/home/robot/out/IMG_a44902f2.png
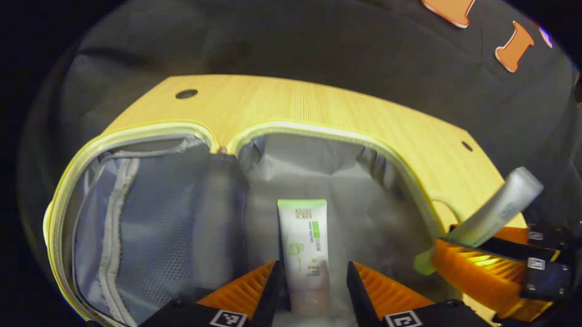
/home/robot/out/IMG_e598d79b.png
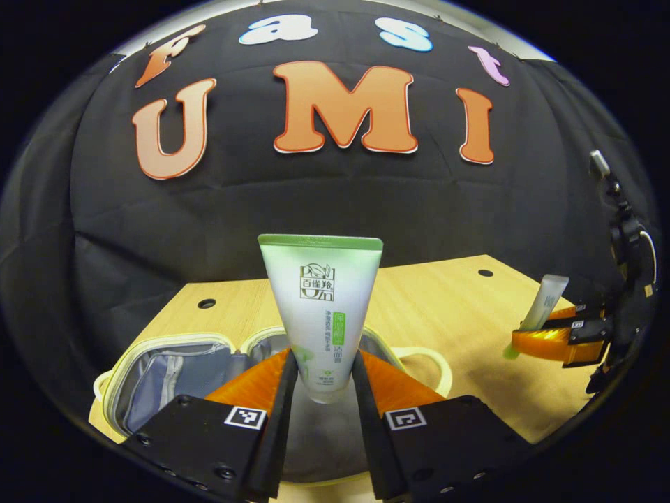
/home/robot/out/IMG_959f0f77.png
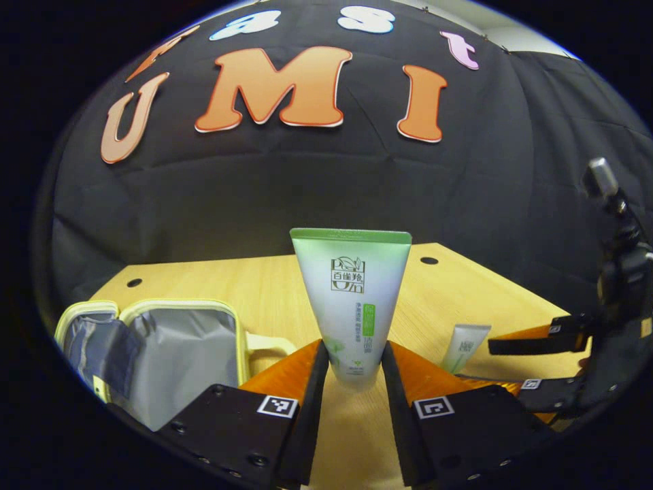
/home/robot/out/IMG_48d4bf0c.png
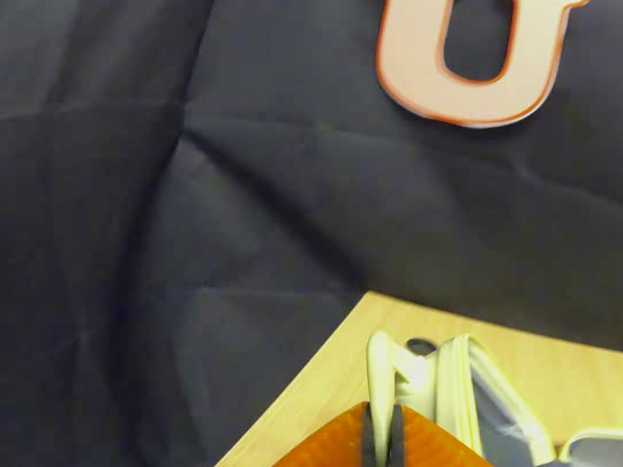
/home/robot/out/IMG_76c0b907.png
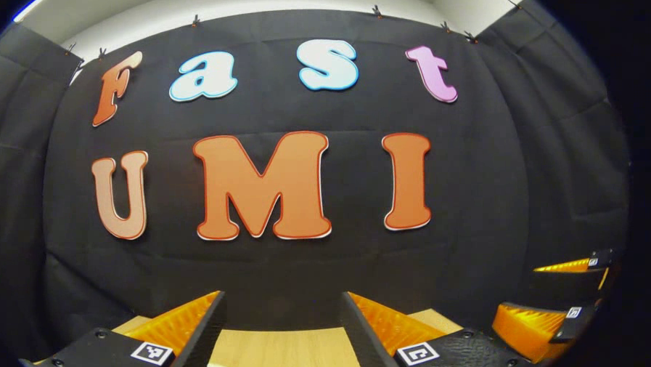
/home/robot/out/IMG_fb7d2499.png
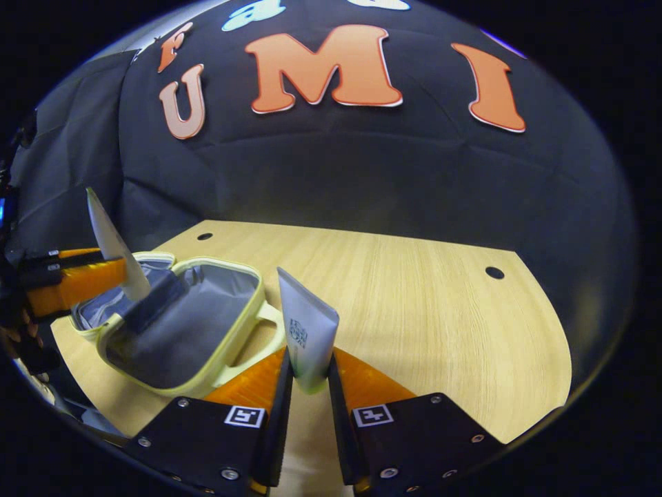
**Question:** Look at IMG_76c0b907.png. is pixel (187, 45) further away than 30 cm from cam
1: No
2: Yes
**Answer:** 2: Yes

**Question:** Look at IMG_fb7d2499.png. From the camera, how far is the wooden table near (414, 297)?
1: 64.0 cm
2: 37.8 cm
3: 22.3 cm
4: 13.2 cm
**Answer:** 2: 37.8 cm

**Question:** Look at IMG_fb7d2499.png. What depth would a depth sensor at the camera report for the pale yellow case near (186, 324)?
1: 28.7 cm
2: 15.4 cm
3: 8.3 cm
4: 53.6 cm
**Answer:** 1: 28.7 cm

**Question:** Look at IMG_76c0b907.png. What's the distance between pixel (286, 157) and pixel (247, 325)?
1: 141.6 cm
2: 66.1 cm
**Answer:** 2: 66.1 cm

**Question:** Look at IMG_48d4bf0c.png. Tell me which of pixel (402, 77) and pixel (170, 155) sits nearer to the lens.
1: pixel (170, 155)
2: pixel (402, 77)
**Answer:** 2: pixel (402, 77)

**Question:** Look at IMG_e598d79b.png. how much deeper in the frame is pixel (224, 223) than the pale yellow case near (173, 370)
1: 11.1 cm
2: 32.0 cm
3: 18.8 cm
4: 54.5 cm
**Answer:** 2: 32.0 cm

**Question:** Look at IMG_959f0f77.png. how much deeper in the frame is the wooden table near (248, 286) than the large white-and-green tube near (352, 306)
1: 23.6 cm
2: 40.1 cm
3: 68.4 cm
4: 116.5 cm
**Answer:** 2: 40.1 cm

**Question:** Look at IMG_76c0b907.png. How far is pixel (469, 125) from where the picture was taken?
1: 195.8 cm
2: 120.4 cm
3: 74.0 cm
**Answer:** 3: 74.0 cm

